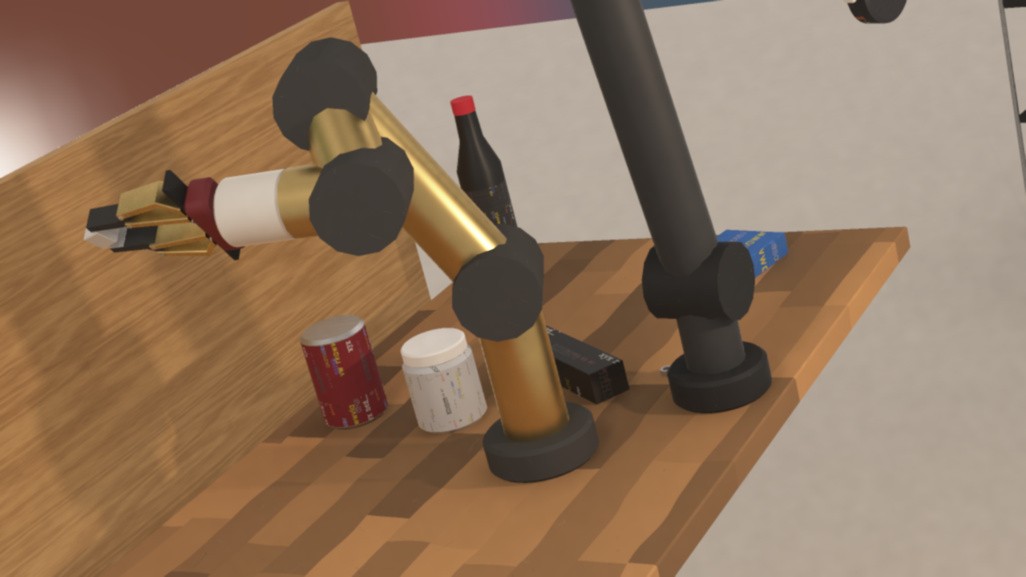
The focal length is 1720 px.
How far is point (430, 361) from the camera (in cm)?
180.2
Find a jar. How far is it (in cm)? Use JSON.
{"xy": [442, 381], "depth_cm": 180.7}
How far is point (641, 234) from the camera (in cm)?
450.2
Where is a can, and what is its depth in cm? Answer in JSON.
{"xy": [344, 372], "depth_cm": 188.1}
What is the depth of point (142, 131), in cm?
198.7
